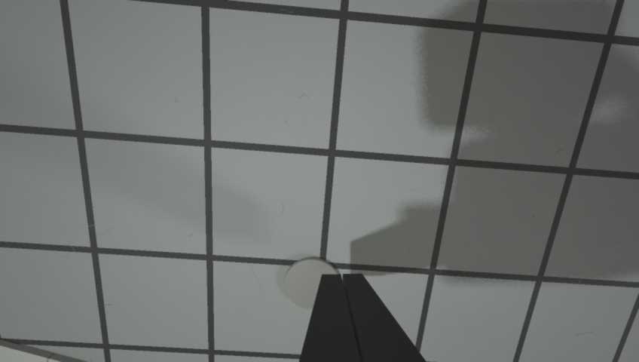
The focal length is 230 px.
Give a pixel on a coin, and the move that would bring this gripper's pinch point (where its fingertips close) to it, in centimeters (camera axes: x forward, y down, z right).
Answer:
(306, 280), offset (1.7, 0.3, -1.4)

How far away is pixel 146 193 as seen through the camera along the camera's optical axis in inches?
3.83

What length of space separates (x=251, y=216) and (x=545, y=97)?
5.09 inches

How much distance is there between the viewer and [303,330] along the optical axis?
11.1 cm

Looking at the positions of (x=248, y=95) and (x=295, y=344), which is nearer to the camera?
(x=248, y=95)

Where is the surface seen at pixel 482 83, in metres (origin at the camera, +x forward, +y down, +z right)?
(0.090, -0.038, 0.064)

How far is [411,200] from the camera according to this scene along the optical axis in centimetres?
9.9

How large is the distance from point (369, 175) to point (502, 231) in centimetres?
6.6

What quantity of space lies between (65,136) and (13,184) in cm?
3.2

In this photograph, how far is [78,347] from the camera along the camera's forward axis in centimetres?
11.2

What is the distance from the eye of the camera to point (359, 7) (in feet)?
0.277

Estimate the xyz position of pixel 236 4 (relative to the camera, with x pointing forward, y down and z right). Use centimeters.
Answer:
(8.4, -6.4, -3.1)

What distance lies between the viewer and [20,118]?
0.298ft

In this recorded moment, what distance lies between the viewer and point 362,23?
0.281 feet

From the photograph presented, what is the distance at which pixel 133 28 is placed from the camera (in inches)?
3.35

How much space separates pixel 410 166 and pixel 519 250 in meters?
0.065
